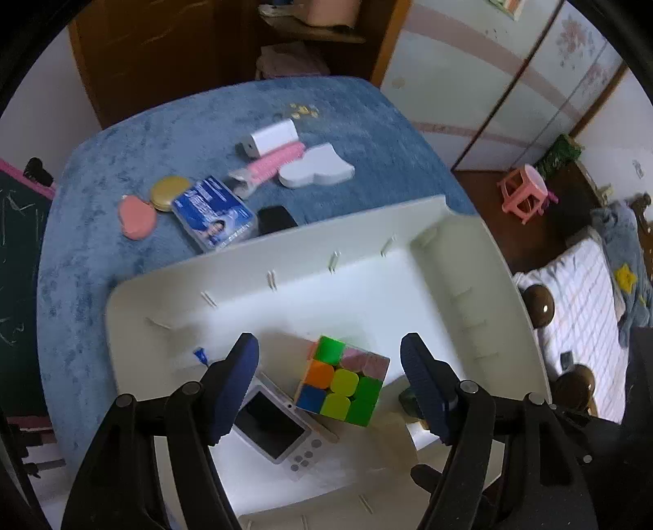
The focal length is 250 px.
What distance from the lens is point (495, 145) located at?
112.6 cm

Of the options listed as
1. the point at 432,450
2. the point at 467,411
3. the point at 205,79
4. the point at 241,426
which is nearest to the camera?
the point at 467,411

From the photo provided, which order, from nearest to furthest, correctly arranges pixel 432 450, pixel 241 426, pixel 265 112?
pixel 241 426 → pixel 432 450 → pixel 265 112

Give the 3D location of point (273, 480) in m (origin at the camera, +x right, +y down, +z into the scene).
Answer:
(-0.047, 0.180, 0.158)

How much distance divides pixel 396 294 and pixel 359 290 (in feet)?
0.126

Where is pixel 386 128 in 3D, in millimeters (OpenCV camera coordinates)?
(93, -228, 342)

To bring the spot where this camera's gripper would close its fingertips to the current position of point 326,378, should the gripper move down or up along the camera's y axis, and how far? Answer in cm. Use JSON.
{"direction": "down", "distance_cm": 3.4}

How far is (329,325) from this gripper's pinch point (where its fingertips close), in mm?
89

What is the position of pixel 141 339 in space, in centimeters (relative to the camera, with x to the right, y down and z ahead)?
(-13.9, 5.1, 14.6)

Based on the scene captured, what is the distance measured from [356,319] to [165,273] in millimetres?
162

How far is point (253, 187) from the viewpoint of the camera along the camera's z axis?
25.0cm

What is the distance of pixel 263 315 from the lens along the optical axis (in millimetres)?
212

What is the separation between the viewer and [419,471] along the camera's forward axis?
0.338ft

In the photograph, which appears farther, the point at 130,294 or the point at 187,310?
the point at 187,310

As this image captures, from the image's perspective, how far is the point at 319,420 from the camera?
0.186 meters

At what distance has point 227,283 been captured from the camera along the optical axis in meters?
0.181

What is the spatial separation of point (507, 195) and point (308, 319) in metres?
1.647

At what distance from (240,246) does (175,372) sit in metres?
0.134

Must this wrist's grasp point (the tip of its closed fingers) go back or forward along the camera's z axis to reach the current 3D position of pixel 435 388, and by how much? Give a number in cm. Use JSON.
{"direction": "back", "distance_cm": 5.0}

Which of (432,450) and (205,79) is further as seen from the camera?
(205,79)

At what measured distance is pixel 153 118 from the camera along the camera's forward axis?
0.291 m

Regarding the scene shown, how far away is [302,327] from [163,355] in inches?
5.03

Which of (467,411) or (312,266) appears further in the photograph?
(312,266)

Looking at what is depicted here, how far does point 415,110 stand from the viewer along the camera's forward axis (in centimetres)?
79.9

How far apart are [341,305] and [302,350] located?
5.4 centimetres

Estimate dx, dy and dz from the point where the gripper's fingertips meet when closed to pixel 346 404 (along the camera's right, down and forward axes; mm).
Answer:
(13, 52, 18)

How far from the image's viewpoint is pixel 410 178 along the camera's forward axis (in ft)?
1.001
